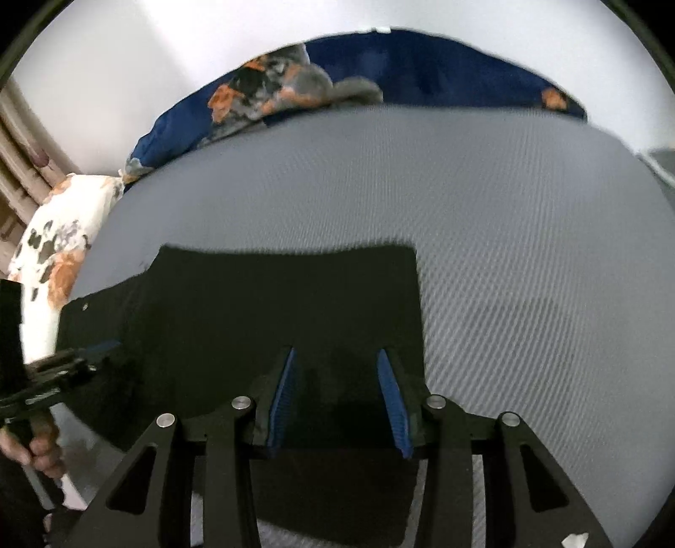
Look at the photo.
please estimate depth for pixel column 487, row 352
Use inches. Just the number.
Answer: 5.5
Could you check if pixel column 149, row 190 is closer to the camera than 7 inches? Write 1 for yes and 0 for no.
Answer: 0
Tell me which of pixel column 410, row 106 and pixel column 495, row 278 sits nearer to the lens.
Answer: pixel column 495, row 278
Which one is closer to the lens, pixel column 257, row 318 or pixel column 151, row 262, in this image?
Answer: pixel column 257, row 318
pixel column 297, row 475 further than 9 inches from cam
Write 1 for yes and 0 for no.
Answer: 0
